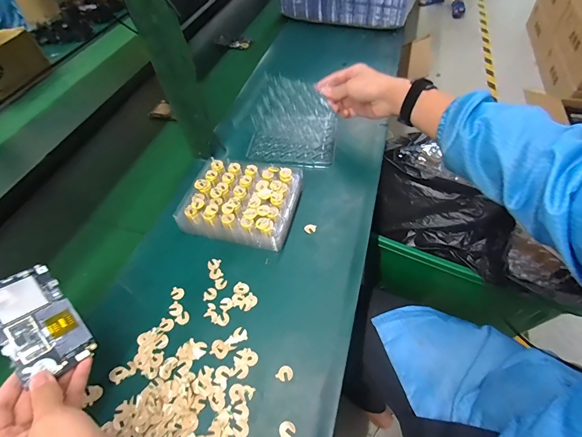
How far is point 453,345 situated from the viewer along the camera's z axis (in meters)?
0.49

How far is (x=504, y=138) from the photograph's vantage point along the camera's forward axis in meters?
0.37

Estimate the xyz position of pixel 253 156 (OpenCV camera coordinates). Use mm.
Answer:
(-74, -120, 611)

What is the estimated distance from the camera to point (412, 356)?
506 mm

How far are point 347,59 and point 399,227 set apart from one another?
1.631 feet

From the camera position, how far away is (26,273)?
0.35 m

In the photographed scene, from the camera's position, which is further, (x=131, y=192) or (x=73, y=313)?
(x=131, y=192)

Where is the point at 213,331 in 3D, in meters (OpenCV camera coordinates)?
(-0.103, 0.149, 0.416)

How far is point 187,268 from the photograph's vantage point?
47.9 centimetres

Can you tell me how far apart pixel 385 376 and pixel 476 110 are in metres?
0.42

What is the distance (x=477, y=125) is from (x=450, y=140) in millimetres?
35

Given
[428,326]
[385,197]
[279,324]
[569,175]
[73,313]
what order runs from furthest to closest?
[385,197], [428,326], [279,324], [73,313], [569,175]

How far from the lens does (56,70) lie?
0.87 meters

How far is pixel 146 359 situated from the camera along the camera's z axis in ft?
1.31

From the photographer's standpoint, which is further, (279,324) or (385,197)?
(385,197)

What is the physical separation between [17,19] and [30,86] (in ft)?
1.40

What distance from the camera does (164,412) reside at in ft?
1.18

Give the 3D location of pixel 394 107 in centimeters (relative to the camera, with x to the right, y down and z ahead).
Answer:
(16.6, -17.9, 50.5)

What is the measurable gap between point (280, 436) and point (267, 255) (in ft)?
0.76

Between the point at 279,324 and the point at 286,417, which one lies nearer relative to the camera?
the point at 286,417

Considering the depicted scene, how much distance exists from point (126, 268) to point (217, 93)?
75.5cm

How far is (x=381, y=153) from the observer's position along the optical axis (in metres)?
0.62

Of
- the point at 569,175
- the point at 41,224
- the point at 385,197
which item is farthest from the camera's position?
the point at 41,224
